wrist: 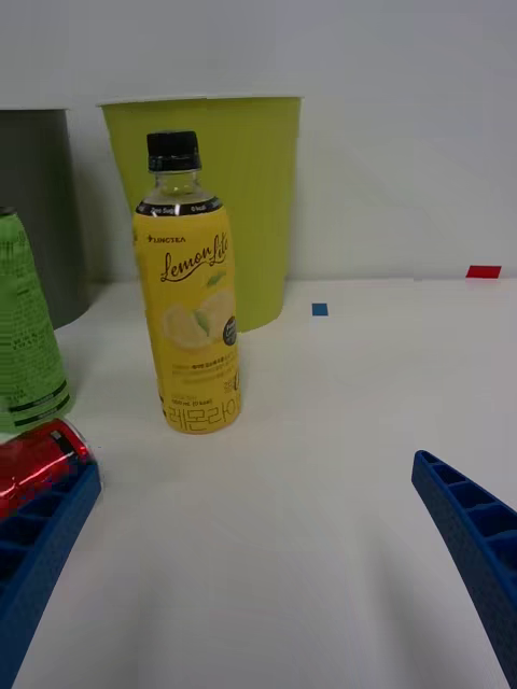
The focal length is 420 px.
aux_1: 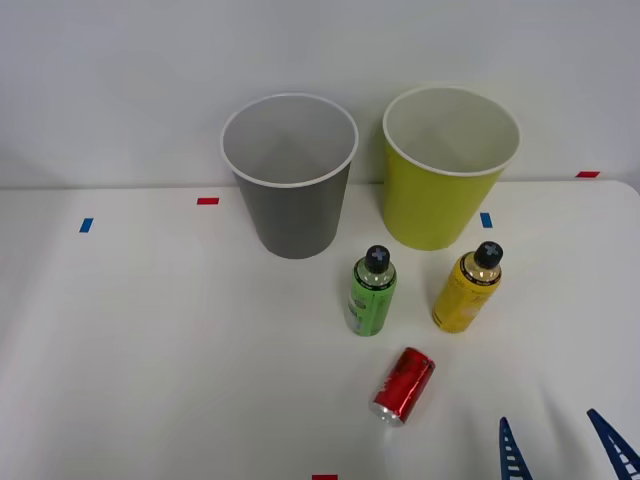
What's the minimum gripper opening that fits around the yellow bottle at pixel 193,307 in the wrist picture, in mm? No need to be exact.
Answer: 61 mm
